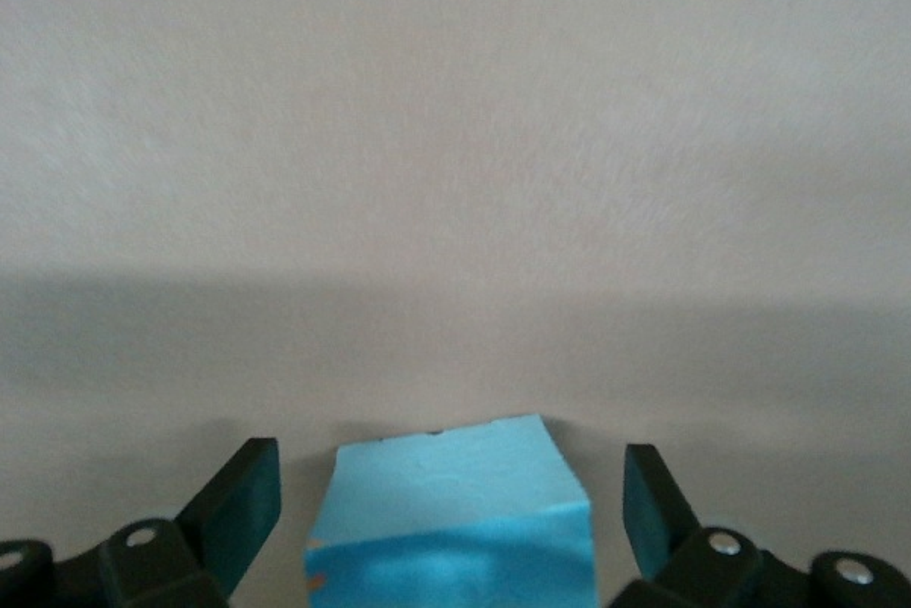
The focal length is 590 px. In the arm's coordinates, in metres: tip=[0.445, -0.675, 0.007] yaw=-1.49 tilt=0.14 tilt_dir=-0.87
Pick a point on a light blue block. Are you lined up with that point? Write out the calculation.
Light blue block: pixel (460, 517)
Spot straight below the gripper: (452, 472)
Error right in the image ≈ 0.000 m
Error up in the image ≈ 0.004 m
Image right, in the arm's axes = (cos(yaw), sin(yaw)) = (cos(-1.49), sin(-1.49)) = (0.081, -0.997)
Image up, in the arm's axes = (-sin(yaw), cos(yaw)) = (0.997, 0.081)
Move = error right · image right + error up · image up = 0.000 · (0.081, -0.997) + 0.004 · (0.997, 0.081) = (0.004, 0.000) m
Goal = tip + move = (0.445, -0.675) + (0.004, 0.000) = (0.449, -0.675) m
Length of the move = √(0.004² + 0.000²) = 0.004 m
Lined up (within 0.02 m)? 0.004 < 0.02, so yes
